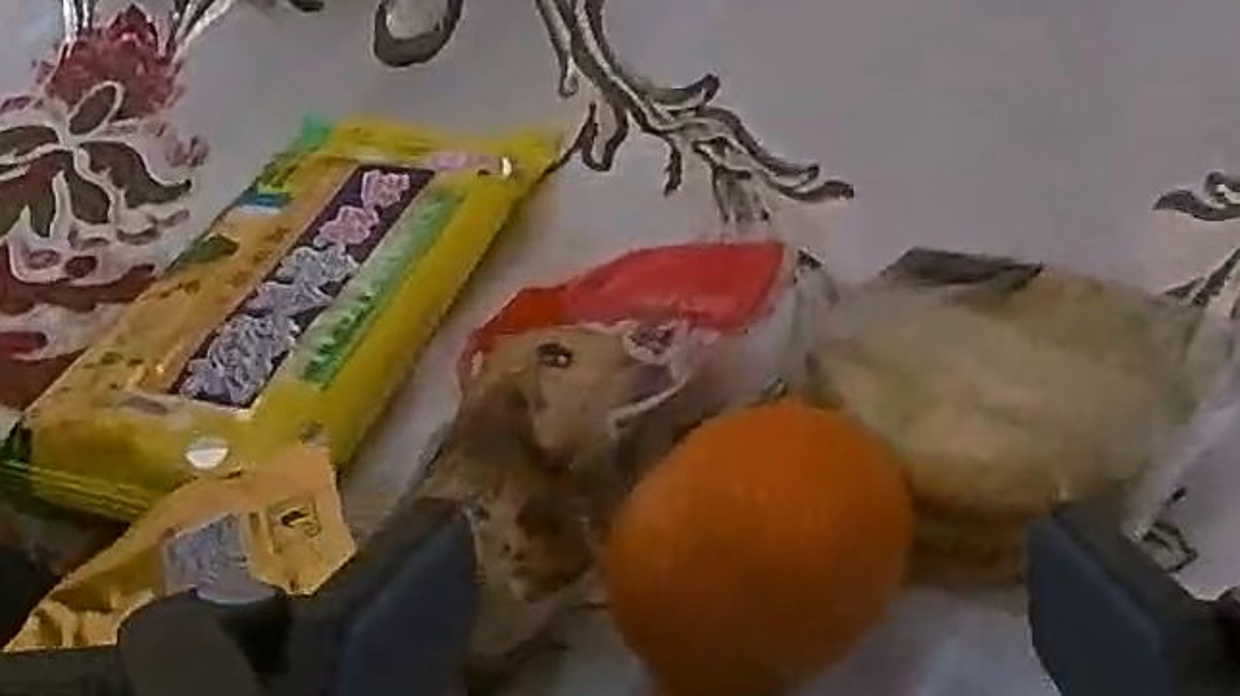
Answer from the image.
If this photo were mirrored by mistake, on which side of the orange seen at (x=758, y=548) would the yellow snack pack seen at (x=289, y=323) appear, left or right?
right

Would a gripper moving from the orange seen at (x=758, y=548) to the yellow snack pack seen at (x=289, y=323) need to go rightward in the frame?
no

